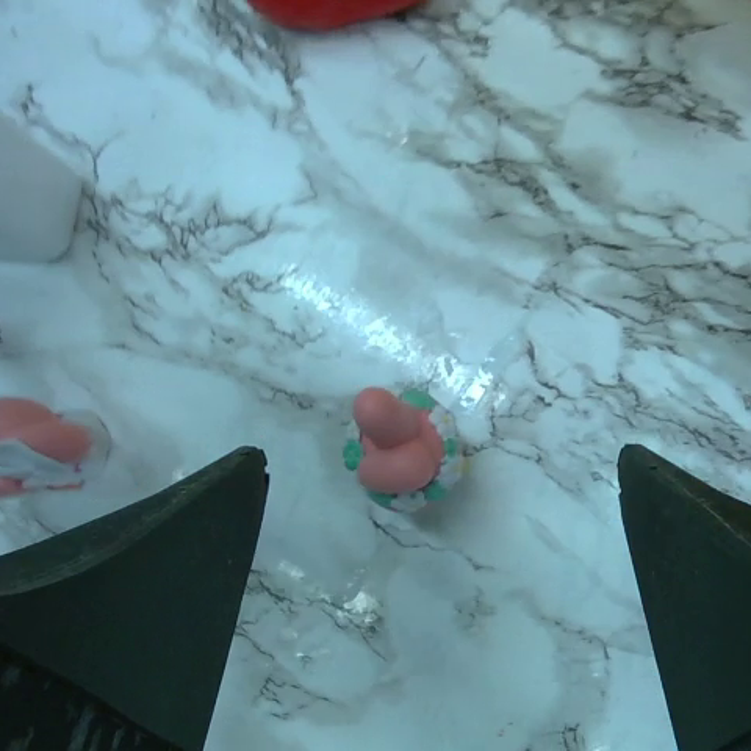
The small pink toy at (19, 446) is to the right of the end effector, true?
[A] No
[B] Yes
A
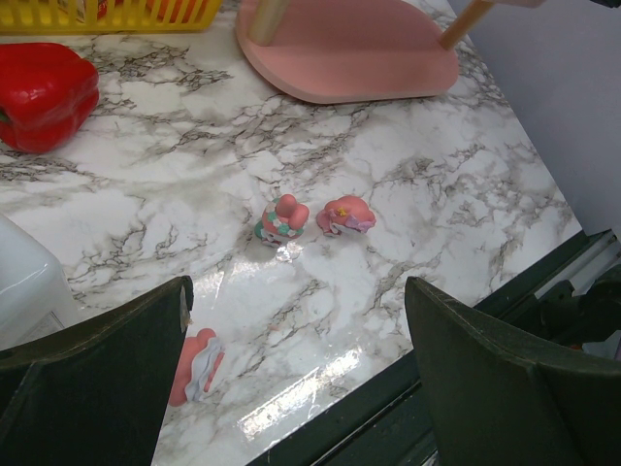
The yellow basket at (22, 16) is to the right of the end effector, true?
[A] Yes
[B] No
B
